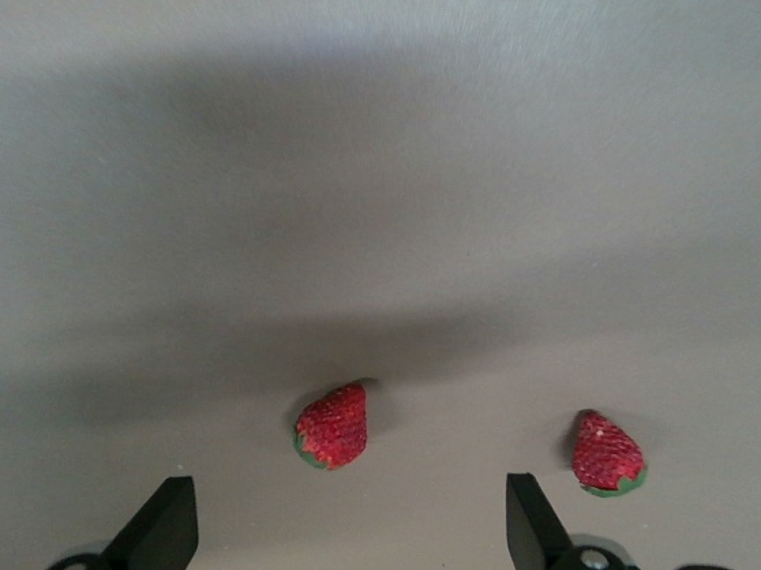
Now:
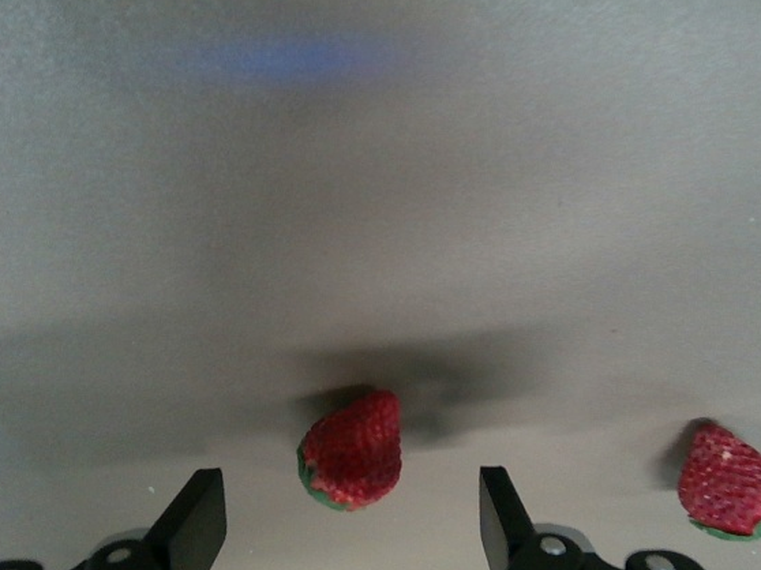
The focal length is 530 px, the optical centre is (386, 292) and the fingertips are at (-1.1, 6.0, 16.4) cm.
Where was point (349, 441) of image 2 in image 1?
[329, 415]
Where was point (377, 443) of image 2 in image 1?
[350, 419]
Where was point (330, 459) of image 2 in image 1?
[315, 427]
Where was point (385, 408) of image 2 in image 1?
[356, 395]
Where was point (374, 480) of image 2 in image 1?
[347, 445]
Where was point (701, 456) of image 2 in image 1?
[584, 434]
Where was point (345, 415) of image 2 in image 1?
[327, 399]
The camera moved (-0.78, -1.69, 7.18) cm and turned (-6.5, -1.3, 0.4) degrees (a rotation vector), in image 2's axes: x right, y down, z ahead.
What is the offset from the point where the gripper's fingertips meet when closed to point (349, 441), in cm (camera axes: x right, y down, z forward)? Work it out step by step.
Match in image 1: (329, 415)
Lens distortion: small
Corrected for the turn = (329, 415) rotated by (6.5, 1.3, -0.4) degrees = (343, 353)
Disparity in y = 353 - 441 = -88 px
Pixels from centre = 353 - 292 = 61 px
Depth = (focal length * move down - pixels from centre * move ahead) / disparity = (530 * (-1.69) - 61 * 7.18) / (-88) = (-895.7 - 437.98) / (-88) = -1333.68 / (-88) = 15.2 cm
Right of the camera = (x - centre x) * depth / focal length = (349 - 386) * 15.2 / 530 = -1.1 cm
Down from the camera = (y - centre y) * depth / focal length = (441 - 292) * 15.2 / 530 = 4.3 cm
From the fingertips = (right, down, depth) - fingertips = (-1.1, 4.3, 15.2) - (-1.1, 6.0, 16.4) = (0.0, -1.7, -1.2) cm
Between the fingers? no
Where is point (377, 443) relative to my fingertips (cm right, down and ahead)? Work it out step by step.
Match in image 1: (350, 419)
Lens distortion: small
Corrected for the turn = (350, 419) rotated by (6.5, 1.3, -0.4) degrees = (363, 357)
Disparity in y = 357 - 443 = -86 px
Pixels from centre = 357 - 292 = 65 px
Depth = (focal length * move down - pixels from centre * move ahead) / disparity = (530 * (-1.69) - 65 * 7.18) / (-86) = (-895.7 - 466.7) / (-86) = -1362.4 / (-86) = 15.8 cm
Right of the camera = (x - centre x) * depth / focal length = (377 - 386) * 15.8 / 530 = -0.3 cm
Down from the camera = (y - centre y) * depth / focal length = (443 - 292) * 15.8 / 530 = 4.5 cm
From the fingertips = (right, down, depth) - fingertips = (-0.3, 4.5, 15.8) - (-1.1, 6.0, 16.4) = (0.8, -1.5, -0.6) cm
Between the fingers? maybe
